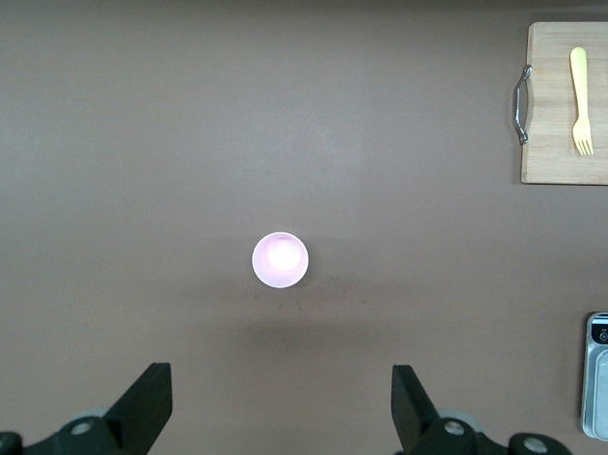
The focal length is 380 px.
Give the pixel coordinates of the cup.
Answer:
(279,259)

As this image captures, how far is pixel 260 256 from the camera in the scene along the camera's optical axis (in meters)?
0.55

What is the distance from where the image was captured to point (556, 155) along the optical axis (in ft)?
1.85

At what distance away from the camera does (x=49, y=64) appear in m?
0.58

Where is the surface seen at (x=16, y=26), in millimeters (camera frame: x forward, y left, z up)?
(575, 438, 307)

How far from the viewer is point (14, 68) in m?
0.58

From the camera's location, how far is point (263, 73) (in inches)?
22.61

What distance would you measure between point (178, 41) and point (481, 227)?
21.66 inches

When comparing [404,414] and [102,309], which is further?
[102,309]

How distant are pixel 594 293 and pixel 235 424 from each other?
24.31 inches

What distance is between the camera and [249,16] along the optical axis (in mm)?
569

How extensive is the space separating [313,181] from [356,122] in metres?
0.11

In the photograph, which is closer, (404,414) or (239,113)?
(404,414)

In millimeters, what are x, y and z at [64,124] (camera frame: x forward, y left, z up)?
(583, 374, 160)

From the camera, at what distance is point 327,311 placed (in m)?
0.60

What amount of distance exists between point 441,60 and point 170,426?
72.8 centimetres

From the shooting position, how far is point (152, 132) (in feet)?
1.91
